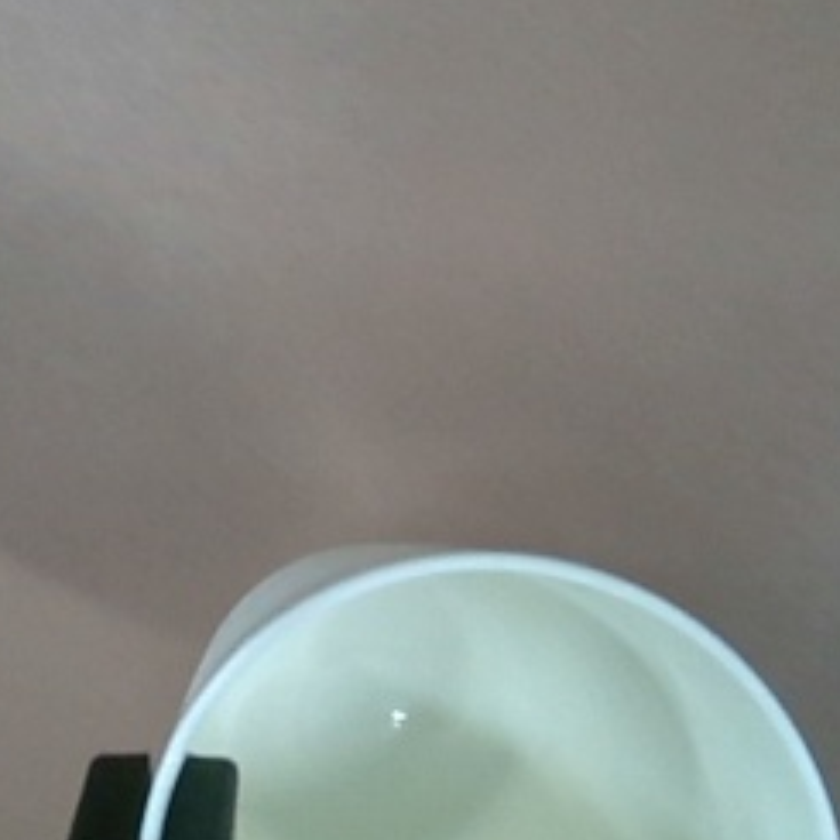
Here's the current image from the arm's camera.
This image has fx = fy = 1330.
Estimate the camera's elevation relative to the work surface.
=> 28.1cm
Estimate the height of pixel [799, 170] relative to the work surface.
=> 0.0cm
